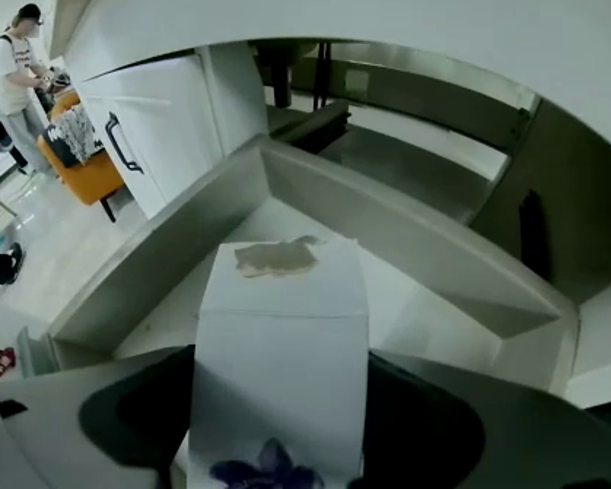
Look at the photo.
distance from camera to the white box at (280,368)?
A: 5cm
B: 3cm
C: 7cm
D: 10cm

C

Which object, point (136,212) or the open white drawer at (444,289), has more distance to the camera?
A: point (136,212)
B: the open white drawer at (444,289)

A

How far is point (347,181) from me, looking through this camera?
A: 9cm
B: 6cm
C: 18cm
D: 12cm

D

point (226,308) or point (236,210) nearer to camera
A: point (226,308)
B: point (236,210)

A

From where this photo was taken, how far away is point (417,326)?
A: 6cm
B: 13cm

B

